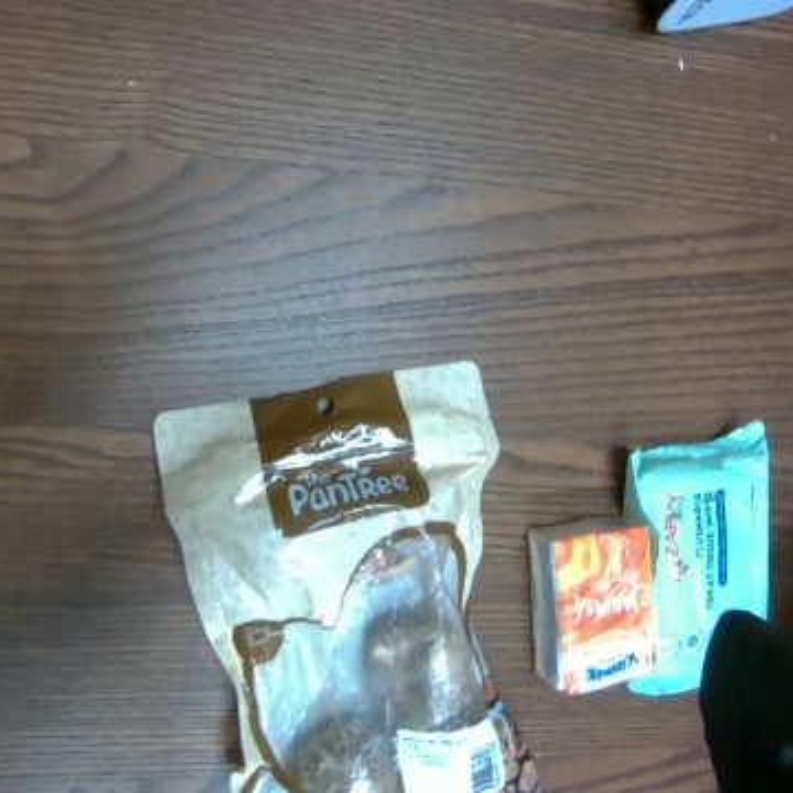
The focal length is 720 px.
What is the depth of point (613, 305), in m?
0.358
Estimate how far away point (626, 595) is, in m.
0.338
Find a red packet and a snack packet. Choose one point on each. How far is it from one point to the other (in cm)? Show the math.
Red packet: at (589, 558), depth ≈ 33.4 cm
Snack packet: at (320, 476), depth ≈ 31.0 cm
Difference in the image plane ≈ 13.2 cm
Depth difference = 33.4 - 31.0 = 2.4 cm
Straight-line distance = √(difference in the image plane² + depth difference²) = √(13.2² + 2.4²) = 13.4 cm
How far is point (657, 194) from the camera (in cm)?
36.0
